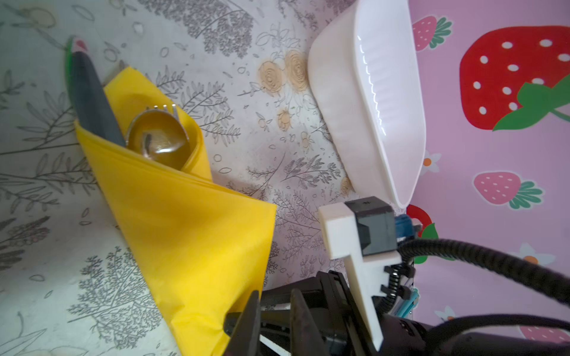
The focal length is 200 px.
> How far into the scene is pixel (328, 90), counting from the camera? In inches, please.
8.3 inches.
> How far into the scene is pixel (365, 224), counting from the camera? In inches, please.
5.0 inches.
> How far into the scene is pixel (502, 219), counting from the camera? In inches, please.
16.2 inches.
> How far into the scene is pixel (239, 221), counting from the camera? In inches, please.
5.7 inches.
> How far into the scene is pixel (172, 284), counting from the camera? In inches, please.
5.0 inches.
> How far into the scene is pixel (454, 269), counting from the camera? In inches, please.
19.3 inches.
